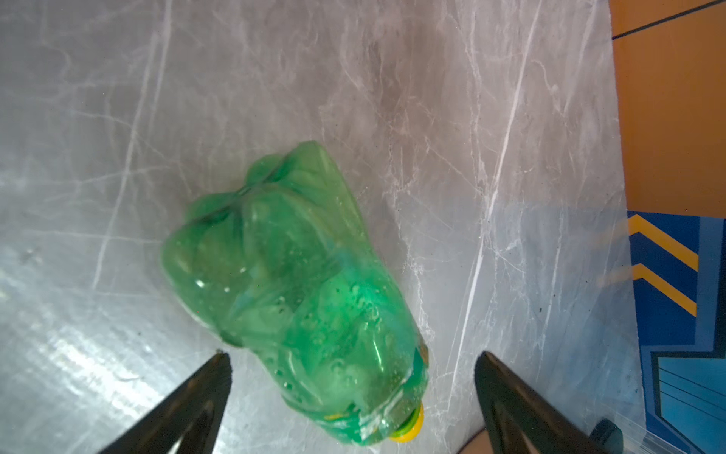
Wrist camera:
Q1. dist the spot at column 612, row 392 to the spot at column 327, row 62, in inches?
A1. 22.9 in

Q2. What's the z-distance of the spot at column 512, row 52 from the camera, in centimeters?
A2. 18.2 cm

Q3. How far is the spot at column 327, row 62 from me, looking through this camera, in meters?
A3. 0.123 m

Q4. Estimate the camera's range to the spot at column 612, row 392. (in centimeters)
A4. 39.0 cm

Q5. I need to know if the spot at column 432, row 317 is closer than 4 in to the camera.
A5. No

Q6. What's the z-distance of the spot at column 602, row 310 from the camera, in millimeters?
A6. 327 mm

